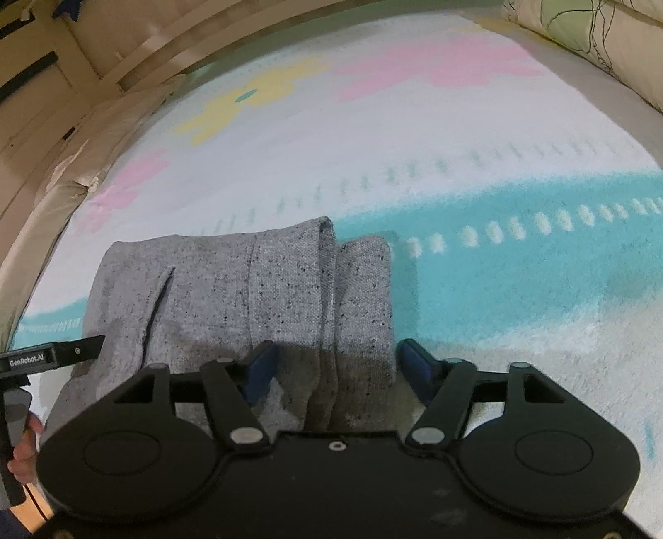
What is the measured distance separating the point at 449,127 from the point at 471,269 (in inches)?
5.98

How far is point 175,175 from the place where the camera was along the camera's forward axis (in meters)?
0.428

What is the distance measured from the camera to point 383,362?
13.9 centimetres

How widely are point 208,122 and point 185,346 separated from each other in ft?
1.688

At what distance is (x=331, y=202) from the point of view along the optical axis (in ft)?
0.773

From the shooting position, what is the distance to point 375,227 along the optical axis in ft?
0.677

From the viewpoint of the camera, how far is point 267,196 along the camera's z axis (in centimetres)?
27.4

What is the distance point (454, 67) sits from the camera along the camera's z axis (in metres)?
0.320

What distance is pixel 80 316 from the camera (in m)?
0.319

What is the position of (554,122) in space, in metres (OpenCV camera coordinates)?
(0.196, -0.145, 0.203)

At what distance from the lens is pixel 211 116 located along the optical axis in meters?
0.527

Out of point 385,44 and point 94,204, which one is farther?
point 94,204

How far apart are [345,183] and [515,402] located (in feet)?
0.695

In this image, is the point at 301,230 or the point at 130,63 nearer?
the point at 301,230

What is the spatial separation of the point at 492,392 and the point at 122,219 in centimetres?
57.0

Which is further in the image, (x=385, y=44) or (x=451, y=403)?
(x=385, y=44)

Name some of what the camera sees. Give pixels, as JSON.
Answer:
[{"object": "pants", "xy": [247, 291]}]

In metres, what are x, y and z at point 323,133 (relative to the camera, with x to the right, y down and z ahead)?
(-0.017, -0.162, 0.311)
